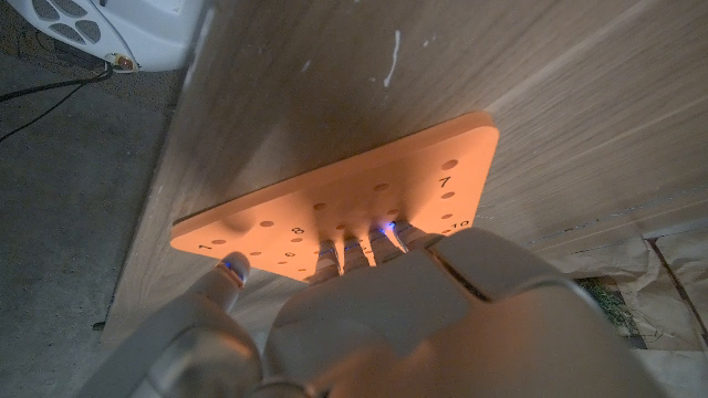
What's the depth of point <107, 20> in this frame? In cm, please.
25.3

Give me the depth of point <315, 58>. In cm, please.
7.0

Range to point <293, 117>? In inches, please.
3.4

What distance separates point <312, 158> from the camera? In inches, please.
4.1

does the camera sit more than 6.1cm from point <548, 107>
yes

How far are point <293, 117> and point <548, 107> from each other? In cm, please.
9.6

